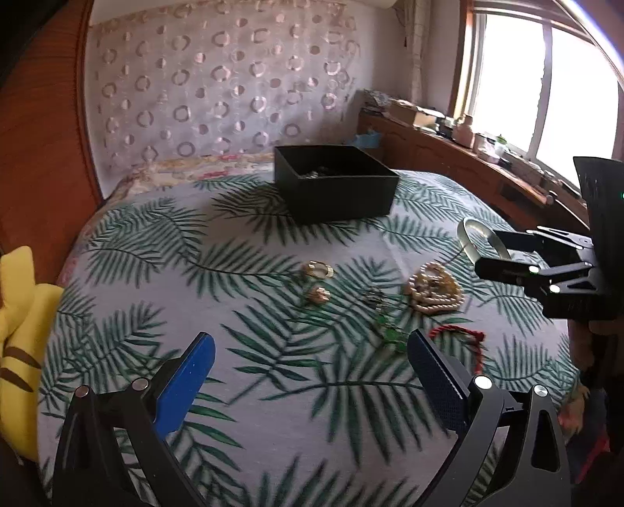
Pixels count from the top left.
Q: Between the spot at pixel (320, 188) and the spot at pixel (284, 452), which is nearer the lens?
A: The spot at pixel (284, 452).
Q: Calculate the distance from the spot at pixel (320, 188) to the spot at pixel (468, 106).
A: 2.129 m.
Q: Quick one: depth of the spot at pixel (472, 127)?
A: 1.168 m.
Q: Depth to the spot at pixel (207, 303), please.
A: 0.175 m.
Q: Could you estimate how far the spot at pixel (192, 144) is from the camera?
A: 1.617 m.
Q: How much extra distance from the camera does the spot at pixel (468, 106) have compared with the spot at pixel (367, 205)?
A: 1.083 m.
